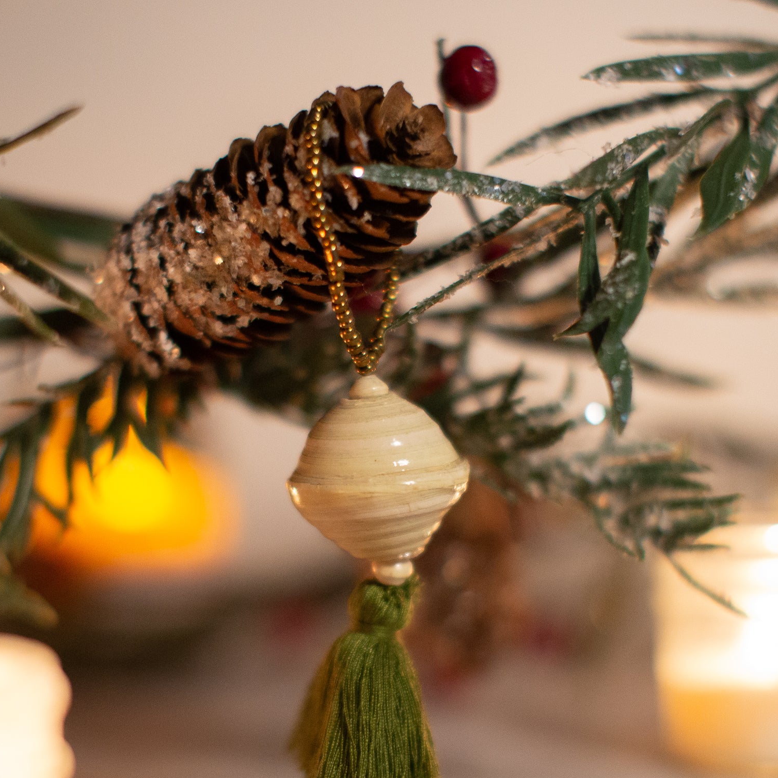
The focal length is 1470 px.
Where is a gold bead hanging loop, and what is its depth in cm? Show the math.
Pixel: (334, 260)
Endpoints: (311, 107), (373, 371)
Size in pixels = √((373 - 311)² + (371 - 107)²) = 271 px
Physical size ≈ 4.2 cm
Depth = focal length · physical size / size in pixels = 1470 · 4.2 / 271 = 22.8 cm
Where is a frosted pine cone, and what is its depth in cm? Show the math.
Pixel: (264, 231)
Endpoints: (115, 333), (440, 113)
Size in pixels = √((440 - 115)² + (333 - 113)²) = 392 px
Physical size ≈ 6.2 cm
Depth = focal length · physical size / size in pixels = 1470 · 6.2 / 392 = 23.2 cm
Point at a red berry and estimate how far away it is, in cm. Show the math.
Pixel: (468, 77)
Endpoints: (463, 110), (473, 46)
Size in pixels = √((473 - 463)² + (110 - 46)²) = 65 px
Physical size ≈ 1.1 cm
Depth = focal length · physical size / size in pixels = 1470 · 1.1 / 65 = 24.9 cm
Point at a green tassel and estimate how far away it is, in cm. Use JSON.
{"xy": [368, 711], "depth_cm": 24.4}
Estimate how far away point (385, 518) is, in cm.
23.1
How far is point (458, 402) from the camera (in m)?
0.28
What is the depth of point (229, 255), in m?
0.23
